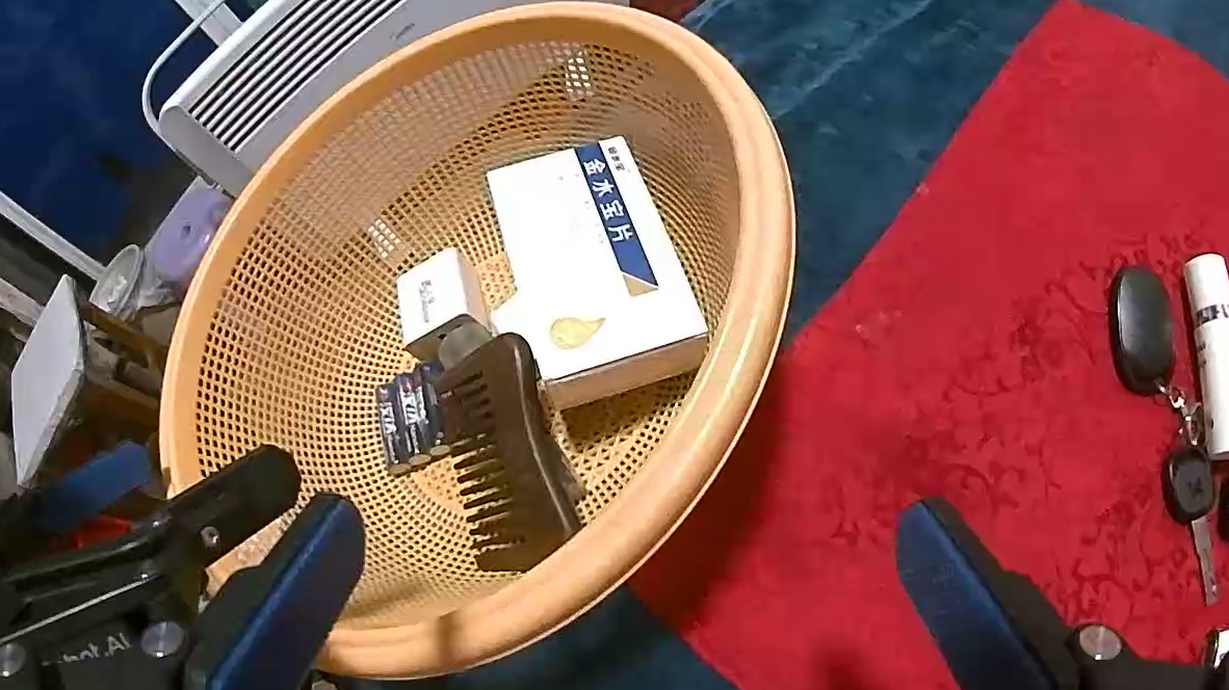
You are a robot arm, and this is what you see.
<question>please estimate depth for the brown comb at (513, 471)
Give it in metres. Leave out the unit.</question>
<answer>0.241</answer>
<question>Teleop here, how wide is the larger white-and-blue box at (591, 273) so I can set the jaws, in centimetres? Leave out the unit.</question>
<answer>6.3</answer>
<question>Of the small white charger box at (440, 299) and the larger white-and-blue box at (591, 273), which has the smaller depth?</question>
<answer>larger white-and-blue box</answer>
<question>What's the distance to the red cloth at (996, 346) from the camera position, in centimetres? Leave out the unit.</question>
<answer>22.9</answer>
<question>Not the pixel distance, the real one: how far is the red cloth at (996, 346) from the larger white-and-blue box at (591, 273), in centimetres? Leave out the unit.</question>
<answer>16.7</answer>
